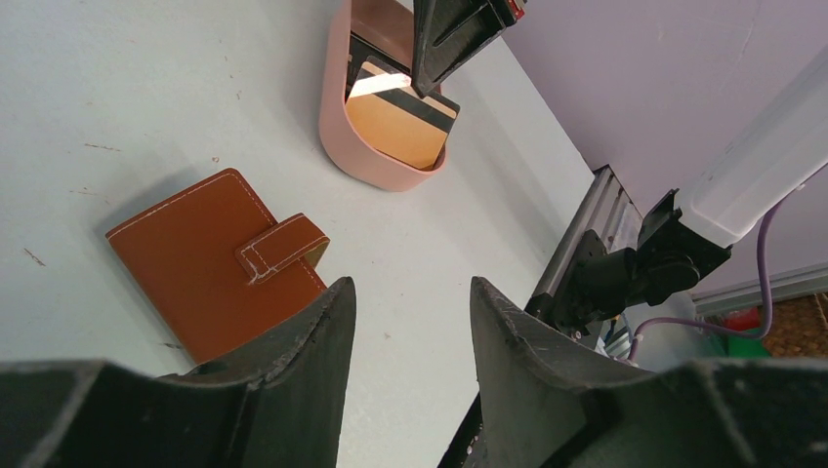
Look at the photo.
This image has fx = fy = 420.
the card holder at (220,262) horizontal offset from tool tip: 9.6cm left.
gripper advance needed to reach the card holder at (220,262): 4.2cm.
